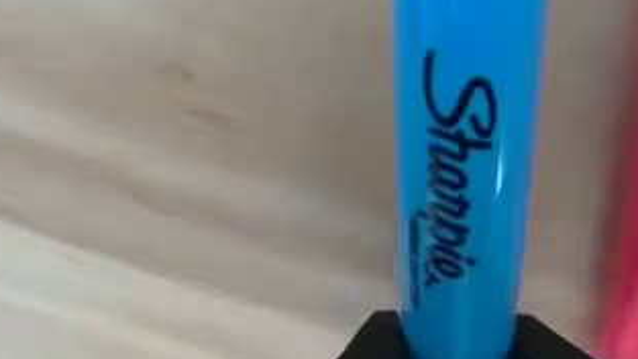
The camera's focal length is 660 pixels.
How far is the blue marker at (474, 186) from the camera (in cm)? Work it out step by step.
Real size ≈ 1.6 cm
Edge pixels: (398, 186), (528, 186)
Size in the image = 528 - 398 = 130 px
Depth = focal length × real size / size in the image = 660 × 1.6 / 130 = 8.1 cm
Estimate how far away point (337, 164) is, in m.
0.107
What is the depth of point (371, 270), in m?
0.117
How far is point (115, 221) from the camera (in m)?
0.113
